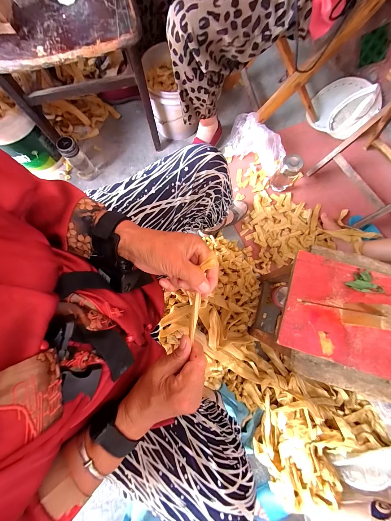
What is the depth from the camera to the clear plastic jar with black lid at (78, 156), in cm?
78.3
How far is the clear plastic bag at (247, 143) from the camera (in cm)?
80.9
